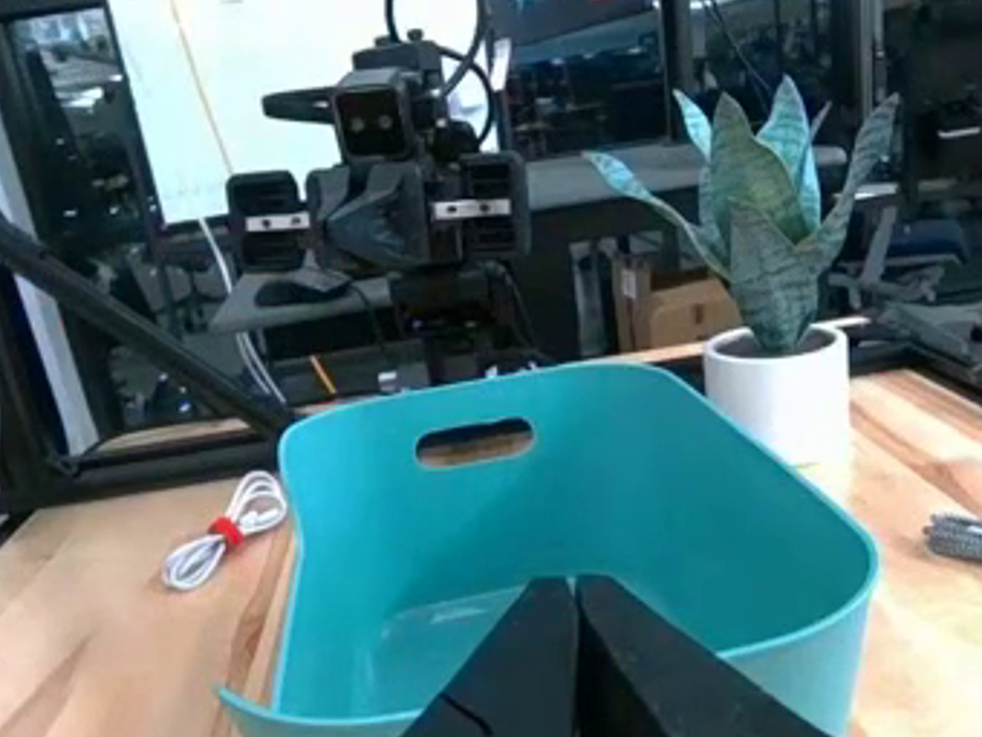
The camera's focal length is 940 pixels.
> What is the lateral distance, with direction, from the gripper tips to the teal plastic bin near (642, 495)? (Unit: cm)
right 6.1
> How far past the fingertips, in the pointing direction, is the teal plastic bin? (Unit: cm)
31.5
